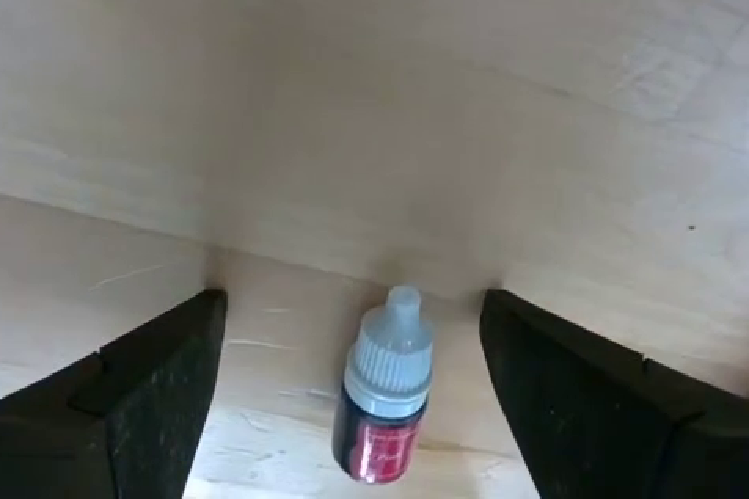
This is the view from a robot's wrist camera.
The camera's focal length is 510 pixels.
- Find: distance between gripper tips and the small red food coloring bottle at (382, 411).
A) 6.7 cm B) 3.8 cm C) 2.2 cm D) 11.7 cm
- C
